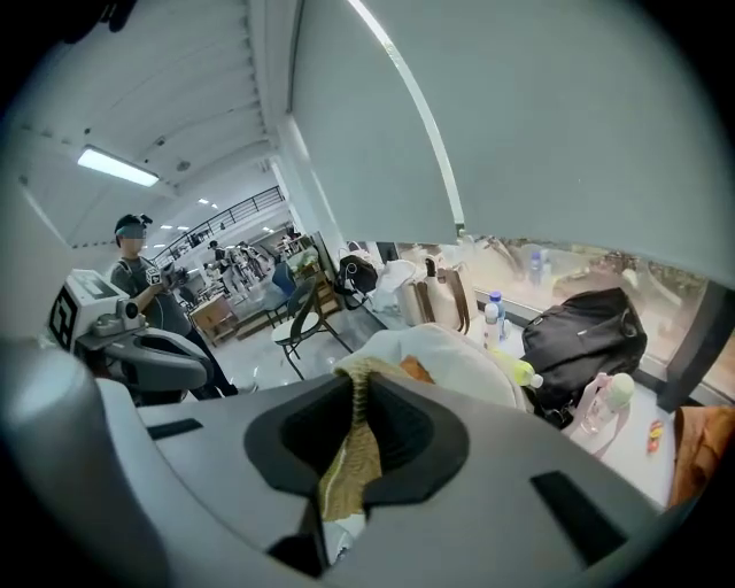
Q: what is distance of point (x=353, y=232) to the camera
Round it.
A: The camera is 169 cm from point (x=353, y=232).
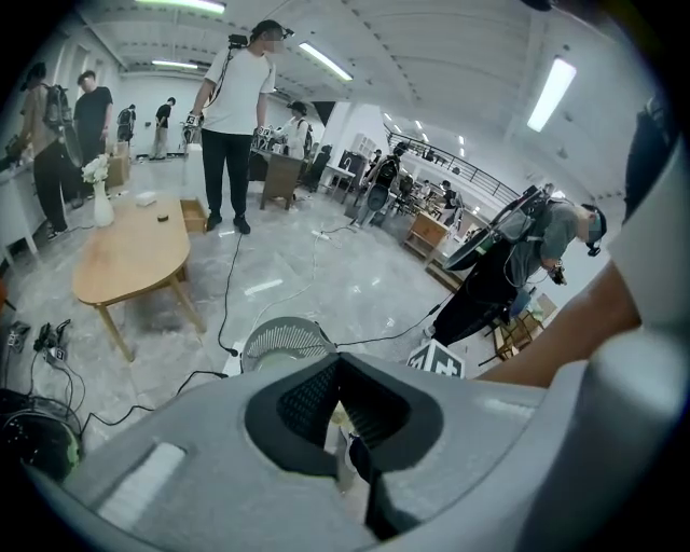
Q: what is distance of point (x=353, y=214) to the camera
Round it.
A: The camera is 317 cm from point (x=353, y=214).
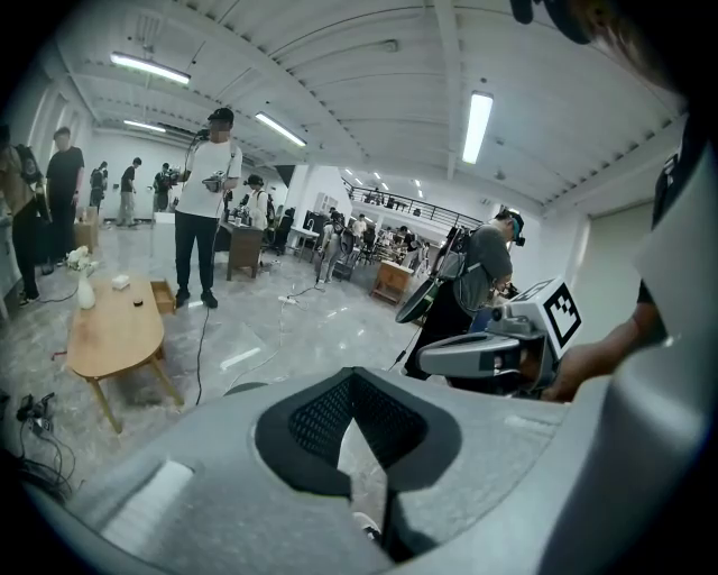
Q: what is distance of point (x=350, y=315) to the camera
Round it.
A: The camera is 236 cm from point (x=350, y=315).
